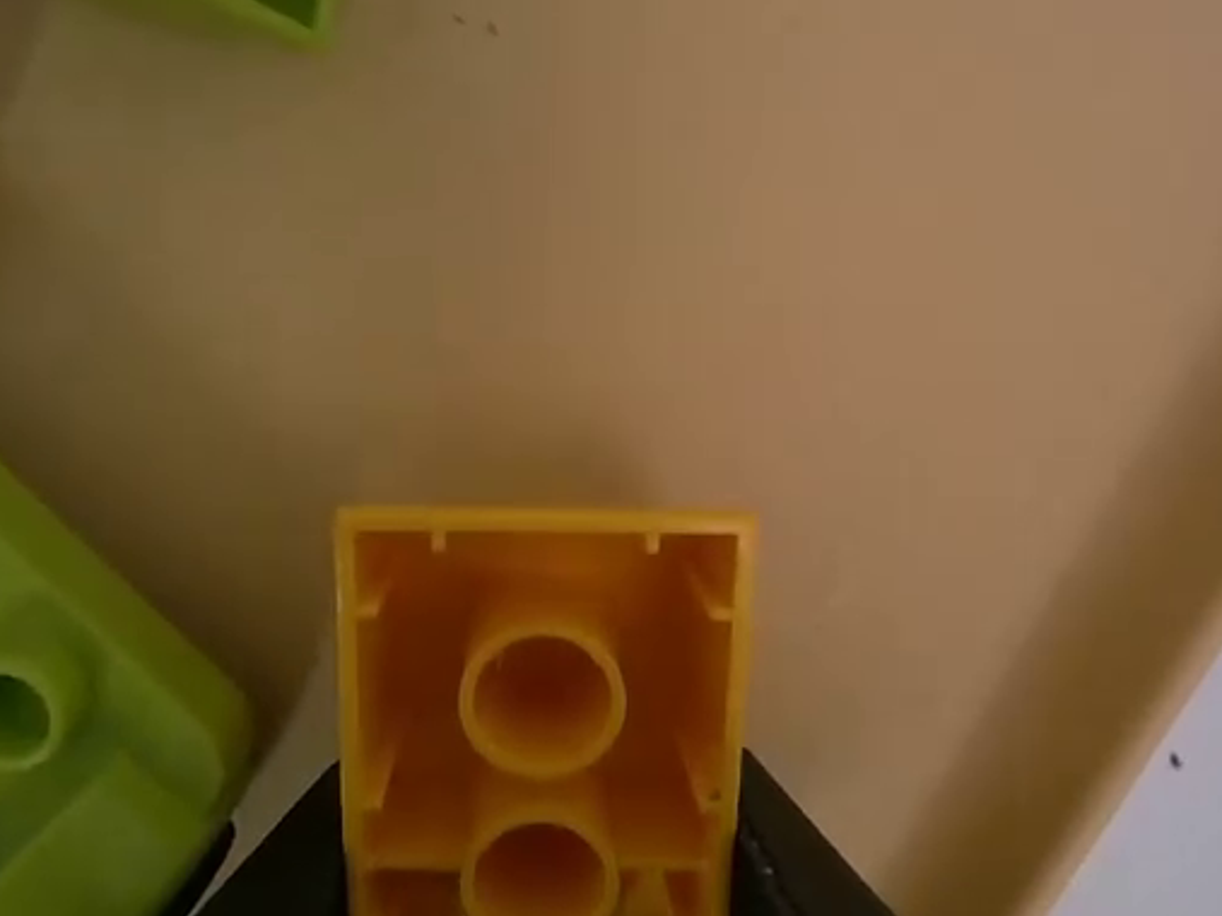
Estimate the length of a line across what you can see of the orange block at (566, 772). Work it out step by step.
Real size ≈ 3.1 cm
Endpoints: (343, 772), (738, 772)
Apparent size = 738 - 343 = 395 px
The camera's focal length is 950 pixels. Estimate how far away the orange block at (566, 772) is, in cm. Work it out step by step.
Depth = focal length · real size / apparent size = 950 · 3.1 / 395 = 7.5 cm
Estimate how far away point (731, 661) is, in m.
0.074
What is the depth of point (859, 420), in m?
0.096
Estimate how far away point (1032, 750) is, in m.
0.102
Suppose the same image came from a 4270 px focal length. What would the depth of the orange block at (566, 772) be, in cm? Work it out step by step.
Depth = focal length · real size / apparent size = 4270 · 3.1 / 395 = 33.5 cm
